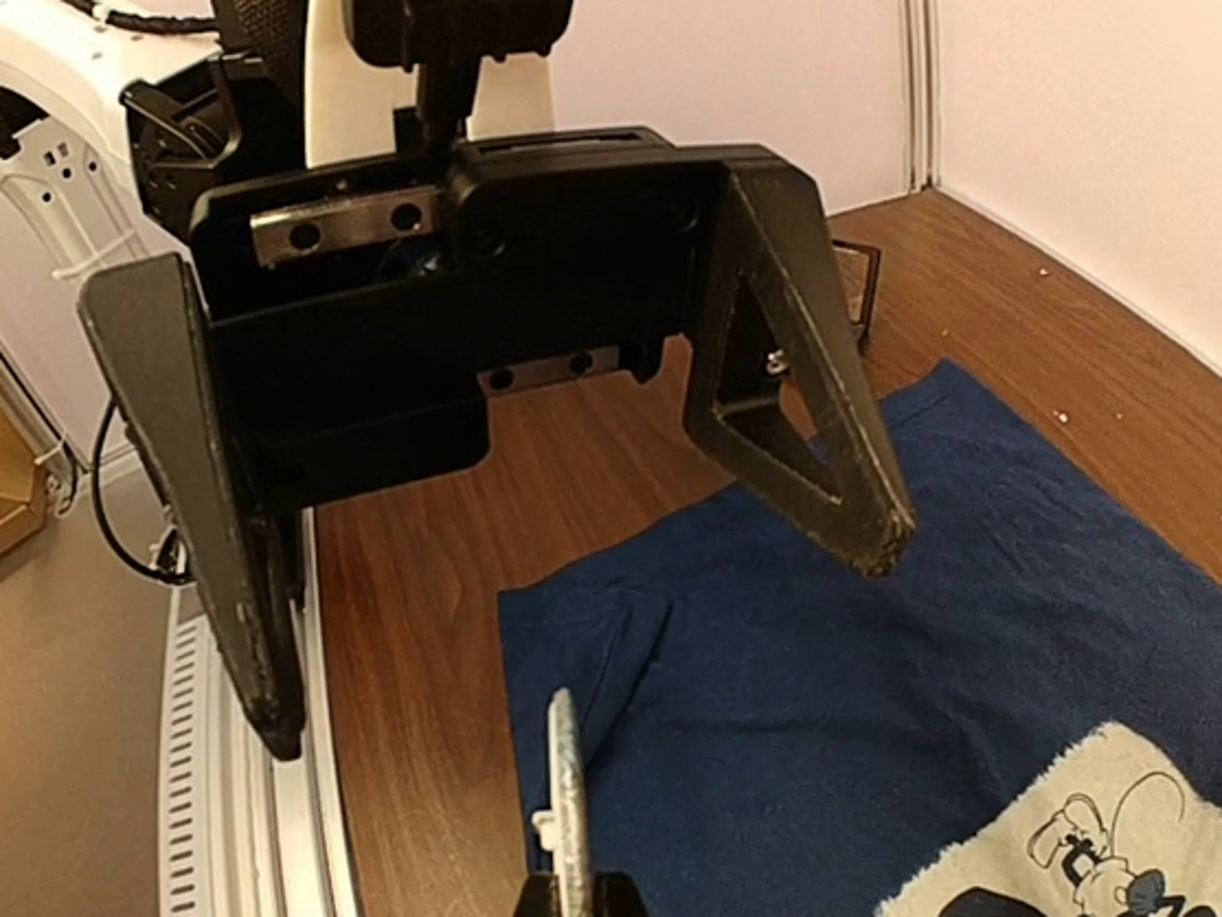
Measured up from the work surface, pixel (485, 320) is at 27.0 centimetres.
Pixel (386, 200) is 29.9 centimetres above the work surface.
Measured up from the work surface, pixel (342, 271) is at 28.7 centimetres.
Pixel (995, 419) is 0.0 centimetres above the work surface.
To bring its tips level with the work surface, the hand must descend 24.1 centimetres.
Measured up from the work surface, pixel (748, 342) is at 25.4 centimetres.
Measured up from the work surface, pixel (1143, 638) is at 0.0 centimetres.
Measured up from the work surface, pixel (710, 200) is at 28.3 centimetres.
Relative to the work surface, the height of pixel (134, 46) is 35.0 centimetres.
